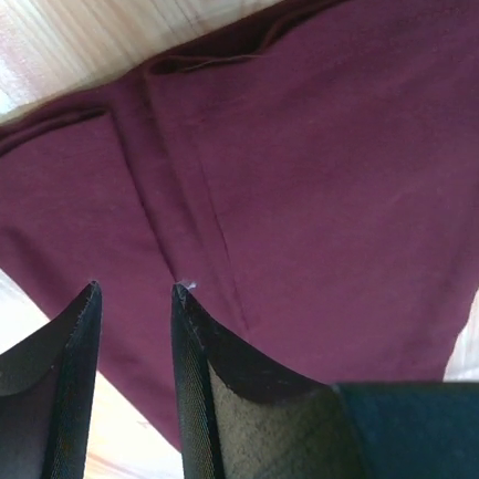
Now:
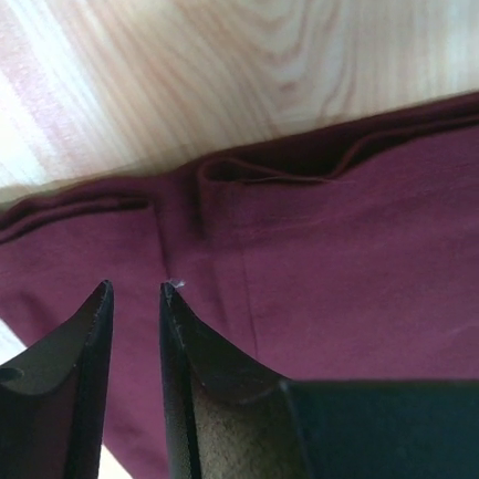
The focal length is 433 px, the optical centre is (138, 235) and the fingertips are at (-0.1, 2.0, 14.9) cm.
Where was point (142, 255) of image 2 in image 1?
[108, 165]
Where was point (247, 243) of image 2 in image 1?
[198, 136]
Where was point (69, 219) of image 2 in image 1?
[36, 138]
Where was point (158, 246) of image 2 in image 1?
[121, 153]
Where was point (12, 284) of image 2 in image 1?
out of view
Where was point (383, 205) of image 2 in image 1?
[307, 79]
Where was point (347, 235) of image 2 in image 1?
[283, 114]
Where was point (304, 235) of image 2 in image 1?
[246, 118]
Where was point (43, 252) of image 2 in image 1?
[18, 176]
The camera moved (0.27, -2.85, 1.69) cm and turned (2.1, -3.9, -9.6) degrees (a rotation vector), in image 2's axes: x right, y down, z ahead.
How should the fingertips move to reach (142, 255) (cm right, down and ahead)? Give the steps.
In image 1: (108, 165)
Lens distortion: small
Without the rotation = (108, 165) rotated by (-2.1, 3.9, 9.6) degrees = (148, 180)
Shift in y = 180 - 255 = -75 px
Pixels from centre = 180 - 235 = -55 px
Depth = (focal length · move down - pixels from centre · move ahead) / shift = (433 · (-2.85) - (-55) · 1.69) / (-75) = (-1234.05 - (-92.95)) / (-75) = -1141.1 / (-75) = 15.2 cm
Right of the camera = (x - centre x) · depth / focal length = (142 - 138) · 15.2 / 433 = 0.1 cm
Down from the camera = (y - centre y) · depth / focal length = (255 - 235) · 15.2 / 433 = 0.7 cm
Offset = (right, down, depth) - fingertips = (0.1, 0.7, 15.2) - (-0.1, 2.0, 14.9) = (0.2, -1.3, 0.3) cm
If I closed now, would that point be between the fingertips? maybe
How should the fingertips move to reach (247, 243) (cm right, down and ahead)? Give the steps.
In image 1: (198, 136)
Lens distortion: small
Without the rotation = (198, 136) rotated by (-2.1, 3.9, 9.6) degrees = (242, 165)
Shift in y = 165 - 243 = -78 px
Pixels from centre = 165 - 235 = -70 px
Depth = (focal length · move down - pixels from centre · move ahead) / shift = (433 · (-2.85) - (-70) · 1.69) / (-78) = (-1234.05 - (-118.3)) / (-78) = -1115.75 / (-78) = 14.3 cm
Right of the camera = (x - centre x) · depth / focal length = (247 - 138) · 14.3 / 433 = 3.6 cm
Down from the camera = (y - centre y) · depth / focal length = (243 - 235) · 14.3 / 433 = 0.3 cm
Offset = (right, down, depth) - fingertips = (3.6, 0.3, 14.3) - (-0.1, 2.0, 14.9) = (3.7, -1.7, -0.6) cm
If I closed now, would that point be between the fingertips? maybe
